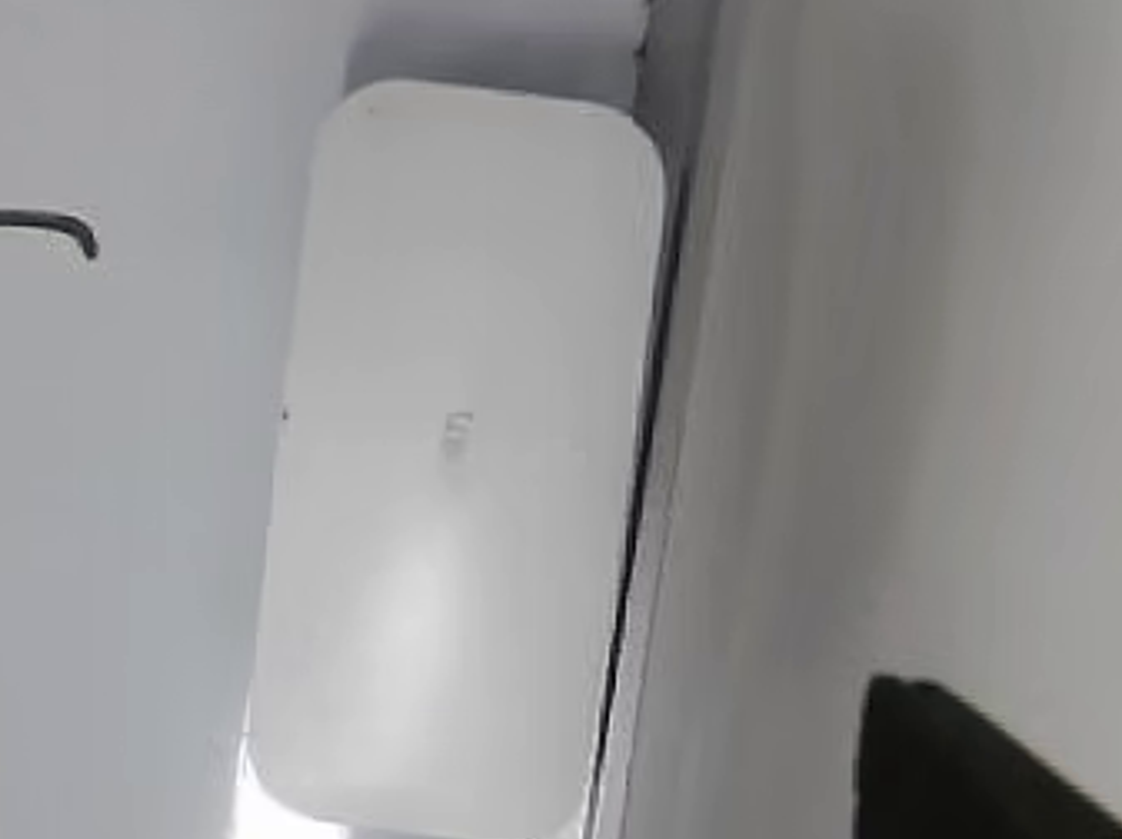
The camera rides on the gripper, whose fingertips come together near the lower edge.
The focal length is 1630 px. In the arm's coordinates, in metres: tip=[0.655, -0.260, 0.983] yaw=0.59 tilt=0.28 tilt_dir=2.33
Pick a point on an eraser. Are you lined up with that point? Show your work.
Eraser: at (454, 464)
Going straight down, the gripper lands at: (437, 465)
Offset right in the image ≈ 0.003 m
Offset up in the image ≈ 0.001 m
Image right, in the arm's axes = (cos(yaw), sin(yaw)) = (cos(0.59), sin(0.59)) = (0.831, 0.556)
Image up, in the arm's axes = (-sin(yaw), cos(yaw)) = (-0.556, 0.831)
Move = offset right * image right + offset up * image up = 0.003 * (0.831, 0.556) + 0.001 * (-0.556, 0.831) = (0.002, 0.002) m
Goal = tip + move = (0.655, -0.260) + (0.002, 0.002) = (0.657, -0.258) m
Distance to move = sqrt(0.002^2 + 0.002^2) = 0.003 m
Lined up (within 0.02 m)? 0.003 < 0.02, so yes
